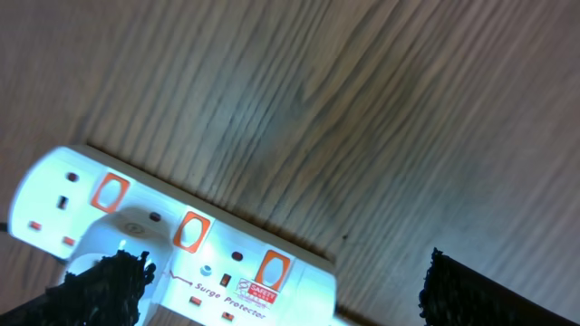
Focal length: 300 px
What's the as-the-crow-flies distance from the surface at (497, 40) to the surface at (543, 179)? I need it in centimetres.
The surface at (497, 40) and the surface at (543, 179) sit about 9.2 cm from each other.
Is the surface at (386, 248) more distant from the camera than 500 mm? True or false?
false
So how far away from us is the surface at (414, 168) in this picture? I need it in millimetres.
The z-distance from the camera to the surface at (414, 168) is 186 mm.
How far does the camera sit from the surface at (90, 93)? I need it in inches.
Measured from the camera, the surface at (90, 93) is 7.3 in away.
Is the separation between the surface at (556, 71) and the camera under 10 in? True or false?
true
